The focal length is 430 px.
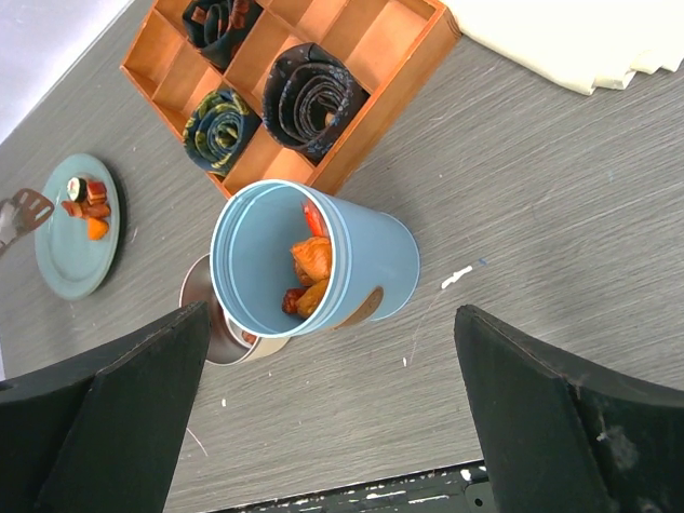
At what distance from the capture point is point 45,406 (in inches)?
2.66

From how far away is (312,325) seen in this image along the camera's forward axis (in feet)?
0.88

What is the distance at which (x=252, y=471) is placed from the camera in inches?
18.51

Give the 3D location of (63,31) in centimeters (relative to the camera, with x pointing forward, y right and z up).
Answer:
(65.7, -43.7, 35.2)

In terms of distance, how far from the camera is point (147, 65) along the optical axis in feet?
1.83

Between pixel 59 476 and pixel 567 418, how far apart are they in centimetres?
8.9

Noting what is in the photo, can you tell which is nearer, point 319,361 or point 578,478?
point 578,478

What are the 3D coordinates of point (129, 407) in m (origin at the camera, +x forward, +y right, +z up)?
(0.094, -0.048, -0.034)

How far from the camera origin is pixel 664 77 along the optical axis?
308 mm

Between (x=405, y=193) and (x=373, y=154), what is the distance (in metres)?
0.05

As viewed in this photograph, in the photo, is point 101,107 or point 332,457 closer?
point 332,457

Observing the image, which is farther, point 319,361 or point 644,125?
point 319,361

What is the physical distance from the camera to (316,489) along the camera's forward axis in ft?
1.41

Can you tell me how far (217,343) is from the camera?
1.448 ft

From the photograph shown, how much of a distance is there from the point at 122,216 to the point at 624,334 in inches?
24.00

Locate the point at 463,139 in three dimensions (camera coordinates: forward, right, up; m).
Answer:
(0.376, 0.107, 0.103)

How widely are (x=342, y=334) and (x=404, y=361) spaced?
0.07m

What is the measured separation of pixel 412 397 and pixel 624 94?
0.980ft

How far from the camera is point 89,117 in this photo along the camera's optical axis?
65.7 cm

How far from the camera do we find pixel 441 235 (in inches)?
15.00

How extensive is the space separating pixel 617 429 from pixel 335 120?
0.34m

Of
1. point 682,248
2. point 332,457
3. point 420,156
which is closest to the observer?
point 682,248

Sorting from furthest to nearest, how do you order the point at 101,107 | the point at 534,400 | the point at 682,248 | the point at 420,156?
the point at 101,107 → the point at 420,156 → the point at 682,248 → the point at 534,400
